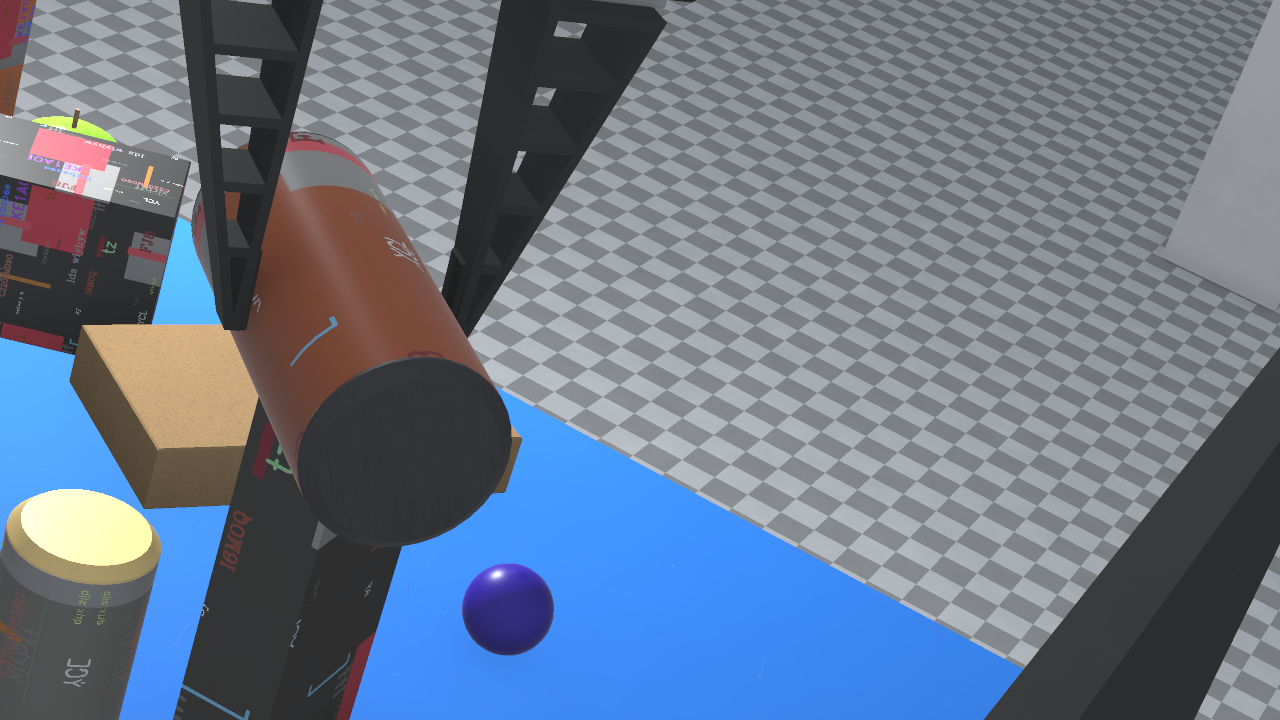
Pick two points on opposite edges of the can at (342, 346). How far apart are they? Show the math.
Actual size ≈ 5.1 cm
Opposite edges: (258, 395), (438, 291)
Size in the image = sqrt((438 - 258)^2 + (395 - 291)^2) = 208 px
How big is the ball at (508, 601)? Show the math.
Actual size ≈ 3.9 cm
Opposite edges: (508, 563), (508, 655)
Size in the image = 655 - 563 = 92 px
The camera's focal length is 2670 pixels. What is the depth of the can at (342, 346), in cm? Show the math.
Depth = focal length * actual size / size in the image = 2670 * 5.1 / 208 = 65.5 cm
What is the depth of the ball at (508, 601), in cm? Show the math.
Depth = focal length * actual size / size in the image = 2670 * 3.9 / 92 = 113.2 cm
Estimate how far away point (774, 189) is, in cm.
342.9
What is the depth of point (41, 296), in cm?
125.3
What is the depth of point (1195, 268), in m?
3.59
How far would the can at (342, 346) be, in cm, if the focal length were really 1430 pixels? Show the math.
Depth = focal length * actual size / size in the image = 1430 * 5.1 / 208 = 35.1 cm
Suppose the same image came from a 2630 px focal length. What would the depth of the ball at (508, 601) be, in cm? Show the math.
Depth = focal length * actual size / size in the image = 2630 * 3.9 / 92 = 111.5 cm
